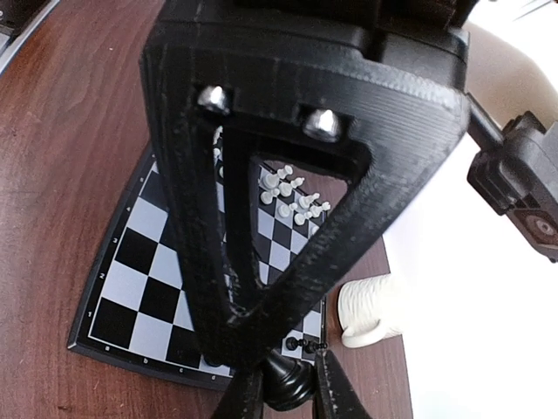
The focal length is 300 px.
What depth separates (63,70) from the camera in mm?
229

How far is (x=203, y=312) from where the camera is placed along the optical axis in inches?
2.62

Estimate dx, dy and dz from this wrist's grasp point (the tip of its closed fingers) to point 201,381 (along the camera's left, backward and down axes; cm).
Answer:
(7.0, -12.1, 9.2)

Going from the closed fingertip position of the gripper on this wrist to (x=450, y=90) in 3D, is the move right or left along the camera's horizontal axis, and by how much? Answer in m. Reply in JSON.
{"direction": "right", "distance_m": 0.026}

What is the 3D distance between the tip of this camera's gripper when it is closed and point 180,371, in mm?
161

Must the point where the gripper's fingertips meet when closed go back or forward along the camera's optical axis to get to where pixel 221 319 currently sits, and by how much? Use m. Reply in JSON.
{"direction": "back", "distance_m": 0.026}

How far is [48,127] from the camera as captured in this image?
0.671 feet

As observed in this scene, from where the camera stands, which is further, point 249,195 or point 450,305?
point 450,305

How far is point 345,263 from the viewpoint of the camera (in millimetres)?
56

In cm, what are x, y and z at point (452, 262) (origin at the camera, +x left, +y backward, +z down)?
(-34.9, -53.6, 11.4)

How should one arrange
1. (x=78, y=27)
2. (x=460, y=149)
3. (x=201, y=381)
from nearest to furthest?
1. (x=201, y=381)
2. (x=78, y=27)
3. (x=460, y=149)

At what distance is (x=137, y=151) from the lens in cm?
27.3

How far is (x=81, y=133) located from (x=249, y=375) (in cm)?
26.8

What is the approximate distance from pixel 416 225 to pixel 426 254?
0.070 m

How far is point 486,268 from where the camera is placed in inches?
18.98

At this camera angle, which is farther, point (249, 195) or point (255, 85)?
point (249, 195)

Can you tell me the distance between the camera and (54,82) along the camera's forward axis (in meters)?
0.218

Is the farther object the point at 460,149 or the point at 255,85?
the point at 460,149

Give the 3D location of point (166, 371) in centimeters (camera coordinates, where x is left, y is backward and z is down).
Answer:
(9.2, -19.6, 12.9)

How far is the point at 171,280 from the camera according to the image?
0.234m

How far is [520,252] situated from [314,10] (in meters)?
0.613

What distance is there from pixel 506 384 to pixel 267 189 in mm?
573

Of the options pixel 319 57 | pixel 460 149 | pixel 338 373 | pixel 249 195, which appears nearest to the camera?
pixel 319 57

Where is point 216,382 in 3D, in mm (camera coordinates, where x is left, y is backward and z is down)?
(58, -221, 152)

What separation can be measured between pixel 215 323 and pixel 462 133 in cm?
6.6

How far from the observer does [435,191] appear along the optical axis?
60.0 cm

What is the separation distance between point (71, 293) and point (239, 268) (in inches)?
6.77
